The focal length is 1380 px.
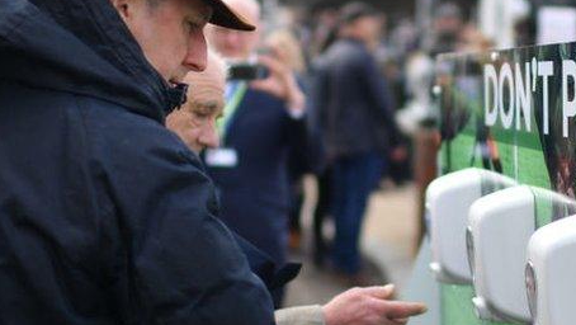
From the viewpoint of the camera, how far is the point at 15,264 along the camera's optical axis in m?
1.85

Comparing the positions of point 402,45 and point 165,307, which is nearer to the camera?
point 165,307

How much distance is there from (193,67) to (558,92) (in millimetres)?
583

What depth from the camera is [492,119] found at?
8.16 feet

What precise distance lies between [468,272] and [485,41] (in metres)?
11.3

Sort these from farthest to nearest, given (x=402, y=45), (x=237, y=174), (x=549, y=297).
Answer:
(x=402, y=45), (x=237, y=174), (x=549, y=297)

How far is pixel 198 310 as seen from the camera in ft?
5.85

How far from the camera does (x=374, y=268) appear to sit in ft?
39.1

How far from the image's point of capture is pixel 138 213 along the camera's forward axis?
179 centimetres

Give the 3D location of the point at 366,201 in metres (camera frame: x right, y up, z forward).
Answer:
(0.66, -0.33, 11.59)

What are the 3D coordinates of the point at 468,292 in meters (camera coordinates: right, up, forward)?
(0.36, -0.26, 2.71)

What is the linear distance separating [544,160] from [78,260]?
0.70 meters

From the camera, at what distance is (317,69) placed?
11.8 meters

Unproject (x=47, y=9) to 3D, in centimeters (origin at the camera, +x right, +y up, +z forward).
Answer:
(-32, 21, 189)

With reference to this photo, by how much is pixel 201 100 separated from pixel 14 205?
162 cm

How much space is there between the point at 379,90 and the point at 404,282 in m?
1.88

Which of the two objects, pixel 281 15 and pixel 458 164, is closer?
pixel 458 164

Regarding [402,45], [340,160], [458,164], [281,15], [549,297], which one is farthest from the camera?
[402,45]

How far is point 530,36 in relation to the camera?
15315 mm

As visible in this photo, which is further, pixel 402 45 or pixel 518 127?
pixel 402 45

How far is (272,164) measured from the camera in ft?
21.4

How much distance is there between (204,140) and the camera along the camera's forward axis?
11.4 ft

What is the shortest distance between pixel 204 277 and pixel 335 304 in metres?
0.73
